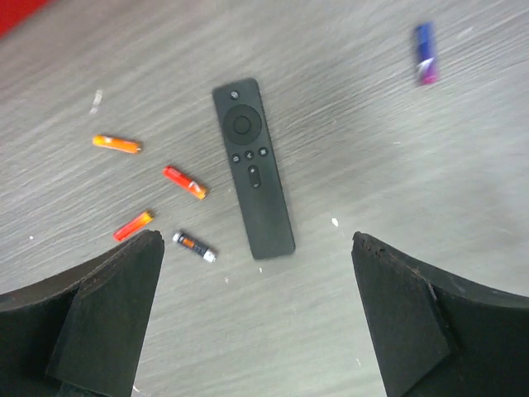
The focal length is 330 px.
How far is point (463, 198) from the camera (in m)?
0.26
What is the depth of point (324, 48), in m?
0.25
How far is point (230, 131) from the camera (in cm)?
26.4
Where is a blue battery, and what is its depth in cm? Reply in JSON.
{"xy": [426, 54], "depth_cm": 23.6}
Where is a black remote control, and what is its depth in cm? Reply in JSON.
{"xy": [252, 177], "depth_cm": 26.9}
